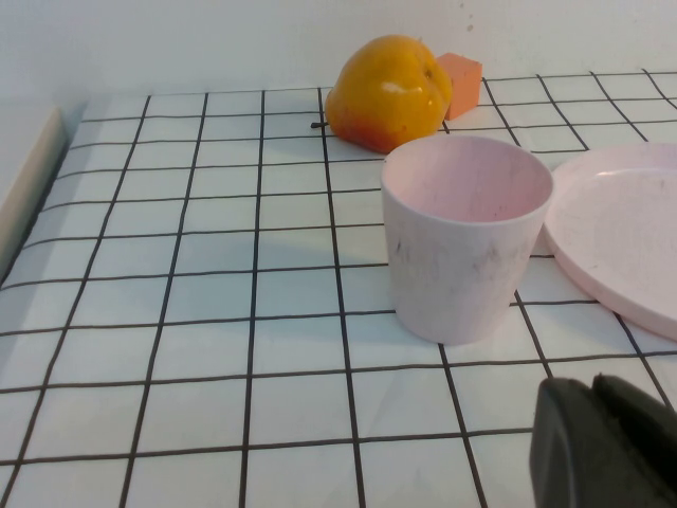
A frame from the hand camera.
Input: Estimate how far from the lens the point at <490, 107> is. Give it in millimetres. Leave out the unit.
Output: 533
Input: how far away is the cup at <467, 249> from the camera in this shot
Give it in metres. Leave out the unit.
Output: 0.27
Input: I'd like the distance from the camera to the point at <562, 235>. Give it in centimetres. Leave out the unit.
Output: 39
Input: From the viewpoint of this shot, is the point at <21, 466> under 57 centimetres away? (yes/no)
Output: Yes
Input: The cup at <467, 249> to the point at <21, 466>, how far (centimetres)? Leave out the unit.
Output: 21
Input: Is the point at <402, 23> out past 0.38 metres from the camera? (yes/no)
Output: Yes
